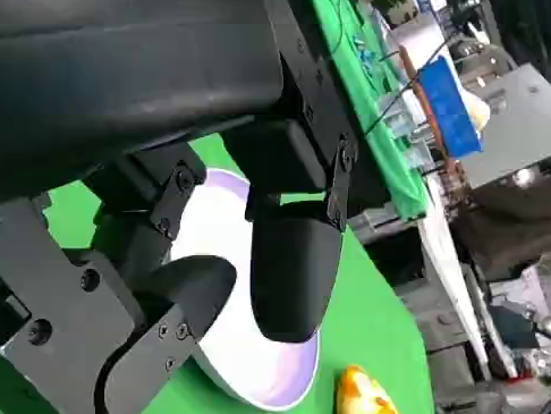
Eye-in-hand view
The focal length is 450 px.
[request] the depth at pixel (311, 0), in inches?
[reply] 32.1 in
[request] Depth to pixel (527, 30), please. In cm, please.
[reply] 542.7 cm
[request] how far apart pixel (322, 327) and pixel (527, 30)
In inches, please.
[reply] 246.2 in
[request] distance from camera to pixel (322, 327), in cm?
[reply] 48.6 cm
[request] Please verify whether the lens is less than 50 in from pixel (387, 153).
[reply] yes
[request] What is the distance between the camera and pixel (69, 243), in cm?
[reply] 24.5 cm
